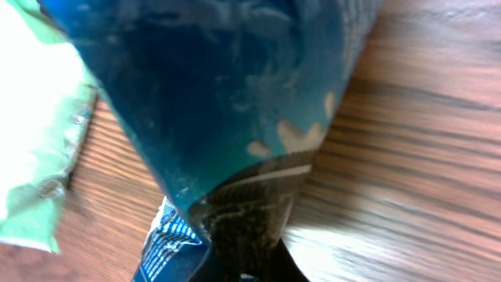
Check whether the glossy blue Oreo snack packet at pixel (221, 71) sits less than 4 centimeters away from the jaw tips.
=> No
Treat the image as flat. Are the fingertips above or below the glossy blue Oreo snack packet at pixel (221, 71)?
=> Below
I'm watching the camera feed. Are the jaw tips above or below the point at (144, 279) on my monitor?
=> Above
